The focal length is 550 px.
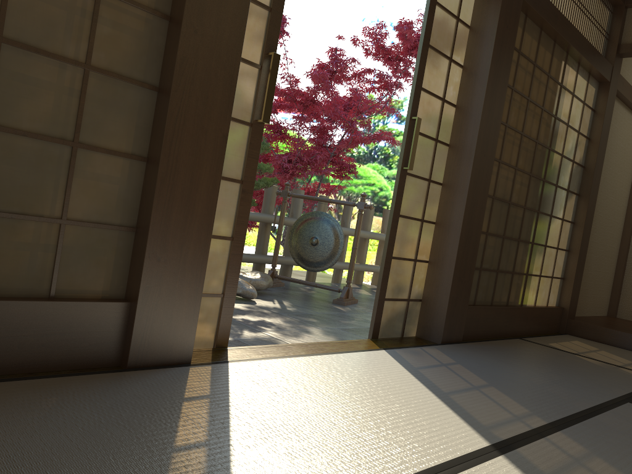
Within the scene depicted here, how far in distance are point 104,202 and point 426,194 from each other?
2.07 metres

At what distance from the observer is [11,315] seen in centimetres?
165

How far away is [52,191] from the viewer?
173 cm

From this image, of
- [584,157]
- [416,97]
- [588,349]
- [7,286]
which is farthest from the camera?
[584,157]

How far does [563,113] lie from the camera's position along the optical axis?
4.37 metres

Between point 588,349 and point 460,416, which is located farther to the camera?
point 588,349

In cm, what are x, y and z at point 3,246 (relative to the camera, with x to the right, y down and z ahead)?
(-94, 3, 165)

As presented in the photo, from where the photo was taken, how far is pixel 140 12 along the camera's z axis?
1843 mm

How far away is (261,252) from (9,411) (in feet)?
14.8

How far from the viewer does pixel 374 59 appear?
25.5ft

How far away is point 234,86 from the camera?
204 cm

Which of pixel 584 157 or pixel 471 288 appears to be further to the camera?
pixel 584 157

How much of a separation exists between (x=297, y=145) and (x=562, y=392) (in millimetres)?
4915

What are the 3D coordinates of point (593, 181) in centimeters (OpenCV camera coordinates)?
(242, -49, 478)

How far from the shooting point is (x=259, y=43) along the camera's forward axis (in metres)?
2.34

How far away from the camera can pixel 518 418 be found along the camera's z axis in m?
2.07

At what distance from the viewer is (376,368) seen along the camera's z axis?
2468 mm

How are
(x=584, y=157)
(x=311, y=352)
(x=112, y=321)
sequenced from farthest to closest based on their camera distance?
(x=584, y=157), (x=311, y=352), (x=112, y=321)

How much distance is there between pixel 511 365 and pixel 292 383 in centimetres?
155

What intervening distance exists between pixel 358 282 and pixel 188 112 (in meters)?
5.39

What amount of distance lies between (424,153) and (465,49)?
75 cm

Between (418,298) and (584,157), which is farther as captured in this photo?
(584,157)

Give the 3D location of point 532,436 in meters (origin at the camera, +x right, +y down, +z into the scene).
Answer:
(0.75, 0.69, 1.90)
